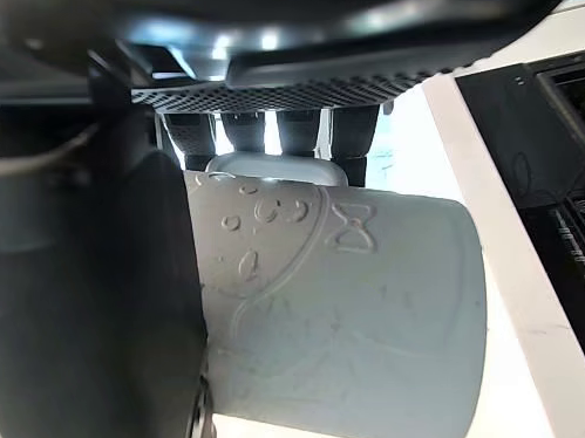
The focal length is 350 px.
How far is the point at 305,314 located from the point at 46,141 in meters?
0.055

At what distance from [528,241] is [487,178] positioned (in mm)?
76

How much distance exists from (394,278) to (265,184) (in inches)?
1.51

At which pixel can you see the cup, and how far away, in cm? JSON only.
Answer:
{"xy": [351, 324], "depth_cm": 7.4}

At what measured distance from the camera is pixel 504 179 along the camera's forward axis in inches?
15.49

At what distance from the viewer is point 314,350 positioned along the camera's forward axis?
7.4 centimetres

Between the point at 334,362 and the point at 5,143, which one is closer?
the point at 5,143

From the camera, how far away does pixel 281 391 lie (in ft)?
0.246

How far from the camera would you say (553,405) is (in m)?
0.247

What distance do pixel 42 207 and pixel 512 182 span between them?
1.451ft

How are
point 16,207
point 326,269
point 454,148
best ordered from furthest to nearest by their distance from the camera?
1. point 454,148
2. point 326,269
3. point 16,207

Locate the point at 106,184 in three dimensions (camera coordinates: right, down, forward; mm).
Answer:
(-24, -4, 44)

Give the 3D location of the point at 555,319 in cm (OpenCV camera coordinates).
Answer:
(20.1, 7.7, 27.9)

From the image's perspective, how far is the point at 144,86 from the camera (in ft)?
0.218

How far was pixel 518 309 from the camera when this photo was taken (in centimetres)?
28.8

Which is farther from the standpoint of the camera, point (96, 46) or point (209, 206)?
point (209, 206)

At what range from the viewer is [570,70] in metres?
0.461

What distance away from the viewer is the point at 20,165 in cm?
3.7
